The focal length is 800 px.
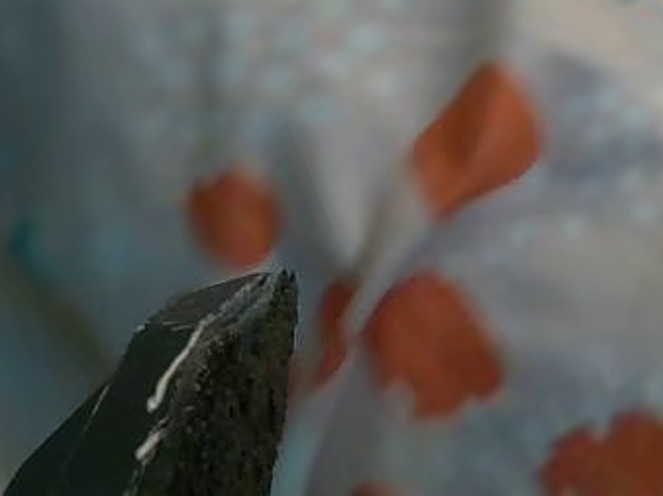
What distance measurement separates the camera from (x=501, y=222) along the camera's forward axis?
158 millimetres

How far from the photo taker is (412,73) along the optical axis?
16.6cm

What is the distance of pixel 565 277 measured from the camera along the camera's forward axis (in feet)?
0.506

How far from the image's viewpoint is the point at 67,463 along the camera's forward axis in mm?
70

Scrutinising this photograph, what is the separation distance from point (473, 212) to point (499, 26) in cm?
4.1

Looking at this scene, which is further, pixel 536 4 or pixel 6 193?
pixel 6 193

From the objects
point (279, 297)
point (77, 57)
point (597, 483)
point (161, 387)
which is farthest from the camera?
point (77, 57)

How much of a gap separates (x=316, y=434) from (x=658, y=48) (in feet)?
0.363

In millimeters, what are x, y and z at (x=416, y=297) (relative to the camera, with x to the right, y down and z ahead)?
(17, 10, 162)

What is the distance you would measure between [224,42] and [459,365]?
0.288 feet

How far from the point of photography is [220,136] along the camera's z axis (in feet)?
0.585

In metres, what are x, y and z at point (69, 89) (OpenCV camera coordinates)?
(-0.064, -0.039, 0.202)

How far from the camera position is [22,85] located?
0.216 metres

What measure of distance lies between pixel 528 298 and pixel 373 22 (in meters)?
0.068

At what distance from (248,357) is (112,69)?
123mm

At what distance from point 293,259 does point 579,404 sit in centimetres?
6.6

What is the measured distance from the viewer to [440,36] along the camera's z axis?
167mm

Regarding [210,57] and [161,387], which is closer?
[161,387]

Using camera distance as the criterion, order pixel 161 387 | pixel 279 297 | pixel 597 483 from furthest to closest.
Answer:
1. pixel 597 483
2. pixel 279 297
3. pixel 161 387

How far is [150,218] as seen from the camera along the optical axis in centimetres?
18.9

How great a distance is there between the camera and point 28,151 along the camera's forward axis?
0.718 feet

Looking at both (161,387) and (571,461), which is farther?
(571,461)

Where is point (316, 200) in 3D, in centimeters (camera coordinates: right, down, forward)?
(-0.3, -1.0, 16.9)
